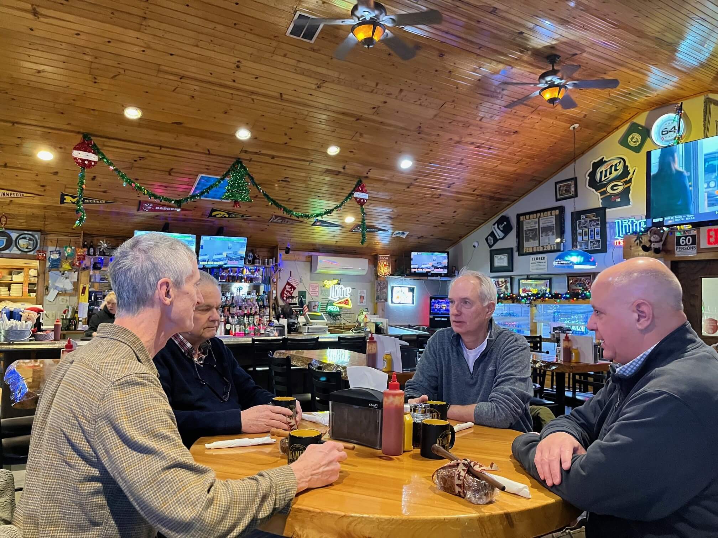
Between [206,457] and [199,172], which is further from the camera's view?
[199,172]

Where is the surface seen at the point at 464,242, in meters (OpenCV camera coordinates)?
(2.44, -0.61, 10.66)

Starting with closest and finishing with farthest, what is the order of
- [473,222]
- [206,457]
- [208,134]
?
[206,457]
[208,134]
[473,222]

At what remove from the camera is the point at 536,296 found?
8727 mm

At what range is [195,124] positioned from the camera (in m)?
5.96

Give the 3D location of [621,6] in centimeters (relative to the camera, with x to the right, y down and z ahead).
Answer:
(259, -259, 457)

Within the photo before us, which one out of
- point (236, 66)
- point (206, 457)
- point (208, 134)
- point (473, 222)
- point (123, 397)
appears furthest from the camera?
point (473, 222)

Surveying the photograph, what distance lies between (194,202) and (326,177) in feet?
7.32

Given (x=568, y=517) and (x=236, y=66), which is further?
(x=236, y=66)

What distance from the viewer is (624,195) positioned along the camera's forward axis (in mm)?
7496

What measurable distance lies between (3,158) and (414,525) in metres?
7.18

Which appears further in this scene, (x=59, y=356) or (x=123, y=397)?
(x=59, y=356)

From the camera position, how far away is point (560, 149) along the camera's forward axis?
26.3ft

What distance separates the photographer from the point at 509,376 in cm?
218

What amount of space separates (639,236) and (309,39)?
5.45 m

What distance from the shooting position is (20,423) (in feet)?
10.1

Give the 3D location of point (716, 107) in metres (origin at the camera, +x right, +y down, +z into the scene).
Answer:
(4.90, -2.22, 6.34)

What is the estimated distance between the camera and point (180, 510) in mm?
1028

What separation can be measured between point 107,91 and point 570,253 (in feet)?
20.5

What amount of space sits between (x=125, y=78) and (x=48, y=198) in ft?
9.53

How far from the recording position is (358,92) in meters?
5.91

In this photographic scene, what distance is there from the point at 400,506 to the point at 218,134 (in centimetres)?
594

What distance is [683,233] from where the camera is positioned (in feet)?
21.0
